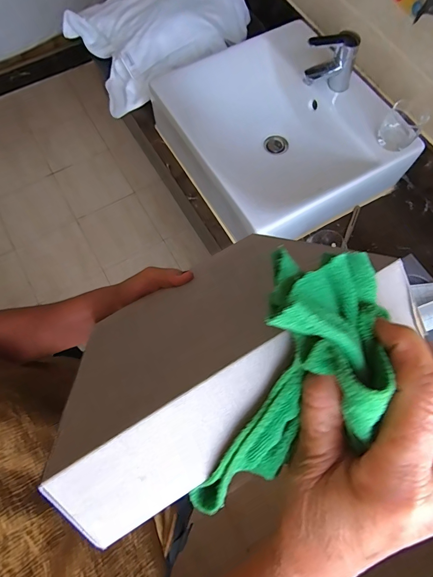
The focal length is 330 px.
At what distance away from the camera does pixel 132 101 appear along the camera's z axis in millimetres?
871

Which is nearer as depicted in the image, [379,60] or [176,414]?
[176,414]

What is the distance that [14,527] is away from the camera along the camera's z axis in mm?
203

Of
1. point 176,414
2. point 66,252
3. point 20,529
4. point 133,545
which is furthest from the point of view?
point 66,252

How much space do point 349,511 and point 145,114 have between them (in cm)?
95.4

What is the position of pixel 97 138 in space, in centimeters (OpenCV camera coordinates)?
(-56.8, -71.7, 159.0)

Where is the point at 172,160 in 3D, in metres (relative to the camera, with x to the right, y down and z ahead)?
(-0.110, -0.319, 0.831)

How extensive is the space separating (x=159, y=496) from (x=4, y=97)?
2065 mm

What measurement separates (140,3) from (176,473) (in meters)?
1.11

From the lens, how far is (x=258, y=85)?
821 millimetres

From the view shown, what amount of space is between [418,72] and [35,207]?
146.4 cm

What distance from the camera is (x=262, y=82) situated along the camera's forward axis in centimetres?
82.1

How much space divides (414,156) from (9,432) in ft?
2.74

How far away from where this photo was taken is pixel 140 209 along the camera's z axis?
155.1cm

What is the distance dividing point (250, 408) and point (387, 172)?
703 mm

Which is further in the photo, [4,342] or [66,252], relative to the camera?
[66,252]

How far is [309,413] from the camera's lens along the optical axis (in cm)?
16.7

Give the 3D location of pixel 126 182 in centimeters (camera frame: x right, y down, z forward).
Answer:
(-42.0, -49.8, 156.1)

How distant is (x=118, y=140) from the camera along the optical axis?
1600 millimetres

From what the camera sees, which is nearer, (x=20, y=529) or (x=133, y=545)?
(x=20, y=529)

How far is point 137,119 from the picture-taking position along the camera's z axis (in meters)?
0.89

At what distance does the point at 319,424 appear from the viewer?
16.5 centimetres

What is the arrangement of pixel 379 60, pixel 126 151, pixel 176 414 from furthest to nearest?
pixel 126 151 > pixel 379 60 > pixel 176 414
